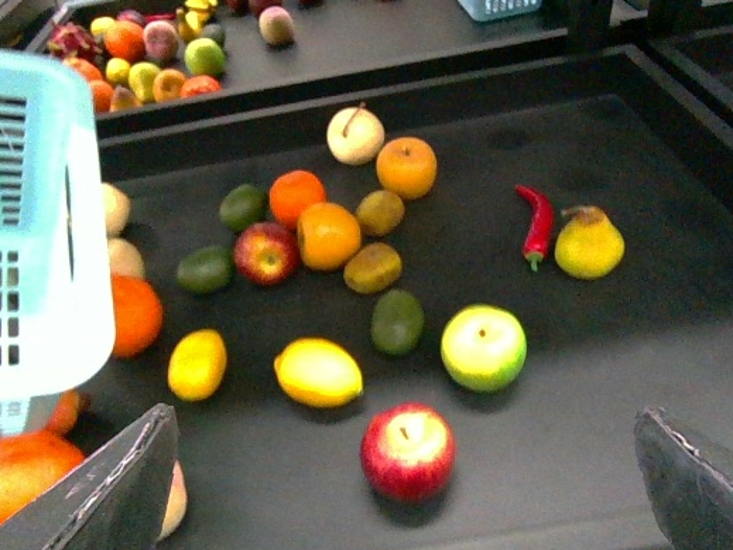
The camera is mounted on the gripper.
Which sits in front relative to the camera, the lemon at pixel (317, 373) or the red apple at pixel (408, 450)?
the red apple
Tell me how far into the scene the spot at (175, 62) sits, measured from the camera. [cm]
approximately 144.5 cm
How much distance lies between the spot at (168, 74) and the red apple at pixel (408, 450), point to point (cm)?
approximately 106.3 cm
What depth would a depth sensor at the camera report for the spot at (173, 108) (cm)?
approximately 103.0 cm
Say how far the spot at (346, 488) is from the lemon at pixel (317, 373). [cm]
approximately 11.5 cm
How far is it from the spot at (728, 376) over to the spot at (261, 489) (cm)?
approximately 46.5 cm
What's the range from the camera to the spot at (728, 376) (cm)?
approximately 54.8 cm
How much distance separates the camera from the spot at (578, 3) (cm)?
approximately 94.4 cm
